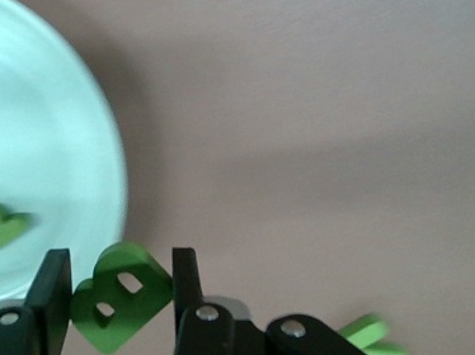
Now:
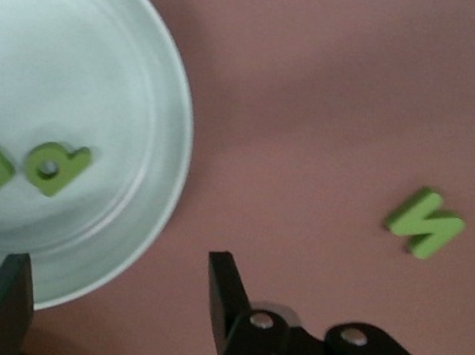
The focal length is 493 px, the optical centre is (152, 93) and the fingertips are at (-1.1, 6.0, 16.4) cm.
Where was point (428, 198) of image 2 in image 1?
[372, 326]
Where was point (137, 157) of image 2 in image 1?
[73, 231]
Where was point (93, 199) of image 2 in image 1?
[26, 265]
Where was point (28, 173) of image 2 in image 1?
out of view
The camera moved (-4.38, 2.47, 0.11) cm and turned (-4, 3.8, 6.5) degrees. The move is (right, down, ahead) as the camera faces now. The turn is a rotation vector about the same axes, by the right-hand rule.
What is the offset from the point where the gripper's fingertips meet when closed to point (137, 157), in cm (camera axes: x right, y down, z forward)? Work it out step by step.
In image 1: (73, 231)
Lens distortion: small
Without the rotation = (73, 231) rotated by (4, -3.8, -6.5) degrees = (55, 206)
Disparity in x = 55 − 137 = -82 px
Pixels from centre = 55 − 152 = -97 px
Depth = (focal length × move right − pixels from centre × move ahead) / disparity = (493 × (-4.38) − (-97) × 0.11) / (-82) = (-2159.34 − (-10.67)) / (-82) = -2148.67 / (-82) = 26.2 cm
Right of the camera = (x − centre x) × depth / focal length = (137 − 152) × 26.2 / 493 = -0.8 cm
Down from the camera = (y − centre y) × depth / focal length = (157 − 93) × 26.2 / 493 = 3.4 cm
From the fingertips = (right, down, depth) − fingertips = (-0.8, 3.4, 26.2) − (-1.1, 6.0, 16.4) = (0.3, -2.6, 9.8) cm
Between the fingers? no
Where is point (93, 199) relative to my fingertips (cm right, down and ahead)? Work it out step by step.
In image 1: (26, 265)
Lens distortion: small
Without the rotation = (26, 265) rotated by (4, -3.8, -6.5) degrees = (12, 245)
Disparity in x = 12 − 93 = -81 px
Pixels from centre = 12 − 152 = -140 px
Depth = (focal length × move right − pixels from centre × move ahead) / disparity = (493 × (-4.38) − (-140) × 0.11) / (-81) = (-2159.34 − (-15.4)) / (-81) = -2143.94 / (-81) = 26.5 cm
Right of the camera = (x − centre x) × depth / focal length = (93 − 152) × 26.5 / 493 = -3.2 cm
Down from the camera = (y − centre y) × depth / focal length = (199 − 93) × 26.5 / 493 = 5.7 cm
From the fingertips = (right, down, depth) − fingertips = (-3.2, 5.7, 26.5) − (-1.1, 6.0, 16.4) = (-2.1, -0.3, 10.1) cm
Between the fingers? no
